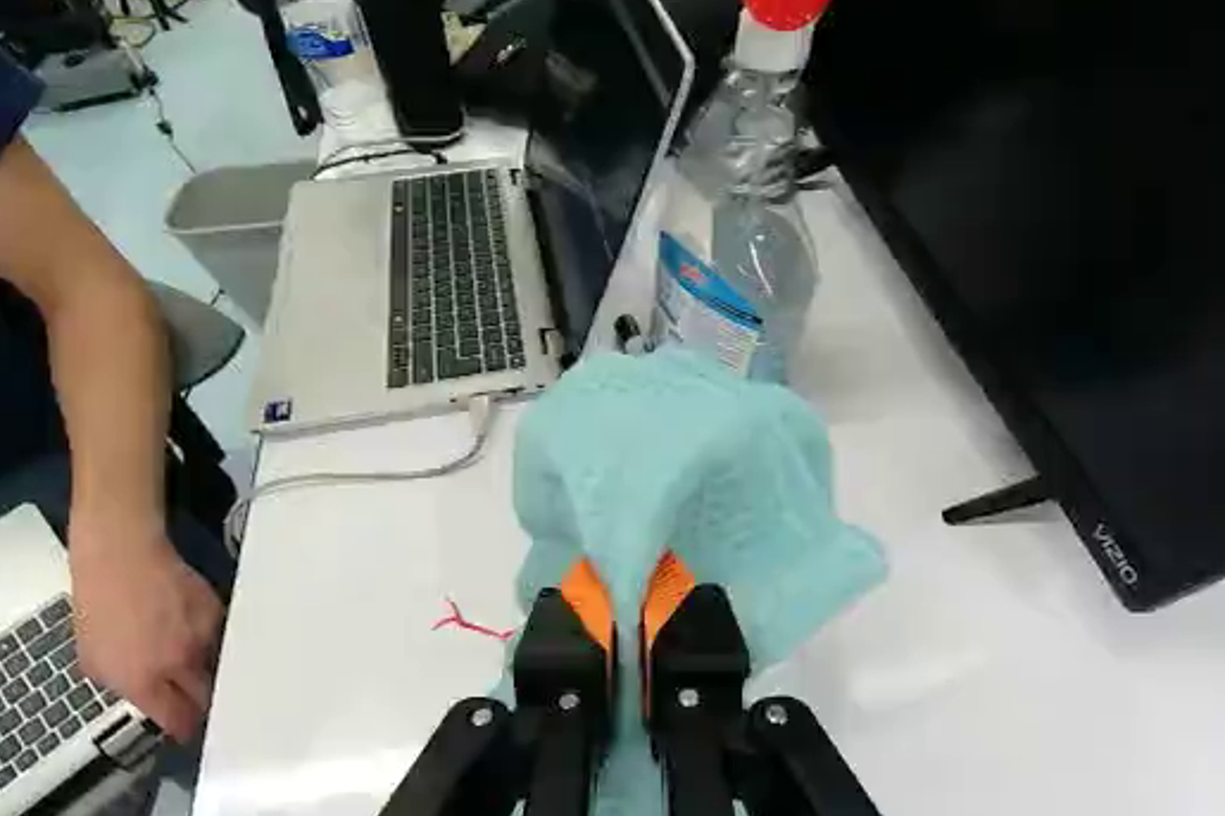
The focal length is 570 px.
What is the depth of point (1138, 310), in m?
0.267
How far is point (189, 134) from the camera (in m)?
2.154
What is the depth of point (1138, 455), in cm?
27.7
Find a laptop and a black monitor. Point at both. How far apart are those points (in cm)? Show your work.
Laptop: pixel (443, 284), depth ~ 47.2 cm
Black monitor: pixel (1088, 86), depth ~ 27.3 cm
Difference in the image plane ~ 38.0 cm
Depth difference = 47.2 - 27.3 = 19.9 cm
Total distance = sqrt(difference in the image plane**2 + depth difference**2) = sqrt(38.0**2 + 19.9**2) = 42.9 cm
